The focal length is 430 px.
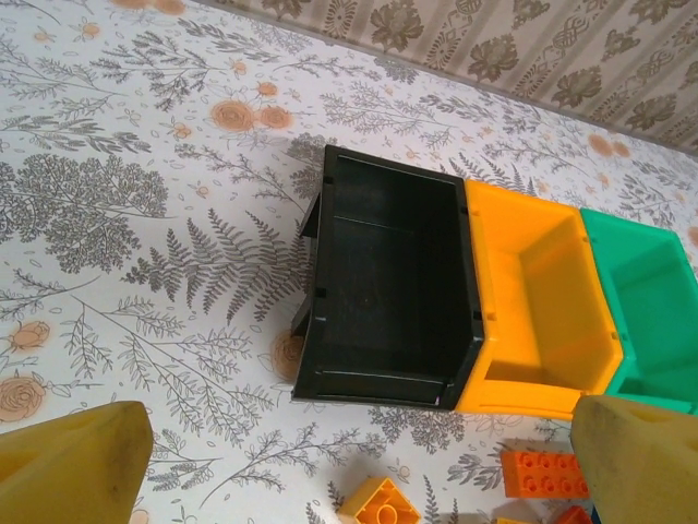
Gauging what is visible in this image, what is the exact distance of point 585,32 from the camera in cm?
53.1

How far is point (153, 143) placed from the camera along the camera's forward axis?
0.367 m

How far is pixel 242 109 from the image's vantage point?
1.366ft

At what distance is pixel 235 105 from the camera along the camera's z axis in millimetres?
416

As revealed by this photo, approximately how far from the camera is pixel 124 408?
86 millimetres

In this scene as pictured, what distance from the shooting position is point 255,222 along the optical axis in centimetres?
36.3

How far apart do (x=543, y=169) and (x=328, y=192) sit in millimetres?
346

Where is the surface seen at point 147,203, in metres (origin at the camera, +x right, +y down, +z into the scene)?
(-0.165, -0.048, 0.340)

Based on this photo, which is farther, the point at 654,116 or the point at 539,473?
the point at 654,116

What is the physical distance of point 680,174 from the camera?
0.630 metres

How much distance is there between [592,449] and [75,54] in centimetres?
48.2

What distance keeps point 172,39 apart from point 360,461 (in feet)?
1.423

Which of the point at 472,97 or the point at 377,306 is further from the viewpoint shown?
the point at 472,97

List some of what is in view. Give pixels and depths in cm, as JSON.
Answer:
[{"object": "yellow brick", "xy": [378, 501], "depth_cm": 26.0}, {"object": "black bin", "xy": [388, 284], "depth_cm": 37.4}]

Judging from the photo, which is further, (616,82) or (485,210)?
(616,82)

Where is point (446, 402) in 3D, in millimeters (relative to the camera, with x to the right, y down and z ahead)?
(67, 100, 304)

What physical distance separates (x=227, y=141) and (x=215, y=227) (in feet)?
0.310

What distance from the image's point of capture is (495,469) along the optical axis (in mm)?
331
